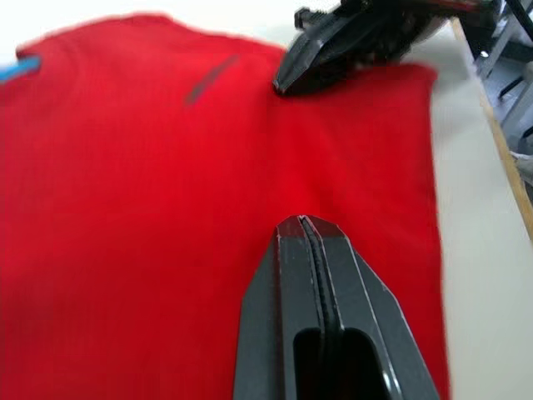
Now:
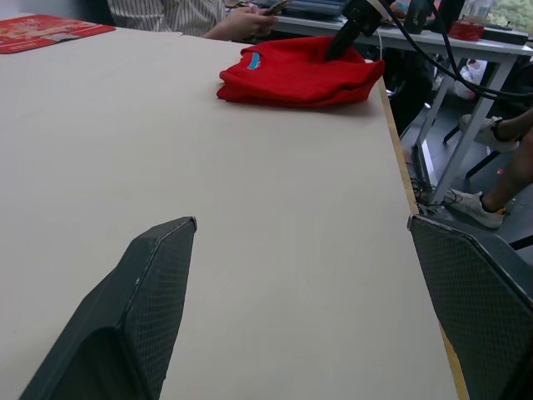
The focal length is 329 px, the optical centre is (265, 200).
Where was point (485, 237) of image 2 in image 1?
on the gripper
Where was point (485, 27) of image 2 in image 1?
out of view
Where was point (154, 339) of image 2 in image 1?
on the gripper
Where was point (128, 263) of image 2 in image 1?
on the gripper
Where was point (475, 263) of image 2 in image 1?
on the gripper
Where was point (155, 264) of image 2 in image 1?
on the gripper
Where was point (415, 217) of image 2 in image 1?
on the gripper
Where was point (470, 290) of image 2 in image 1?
on the gripper
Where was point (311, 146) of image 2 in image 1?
hidden
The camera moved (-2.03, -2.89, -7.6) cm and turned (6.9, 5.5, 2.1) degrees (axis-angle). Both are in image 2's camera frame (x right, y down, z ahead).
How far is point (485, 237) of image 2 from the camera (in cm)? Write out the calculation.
Match in image 1: it moves with the camera, so can't triangulate
Depth by eye ~ 7.2 cm
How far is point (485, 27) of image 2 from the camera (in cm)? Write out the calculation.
Match in image 1: out of view, so can't triangulate
Depth by eye ~ 104.9 cm
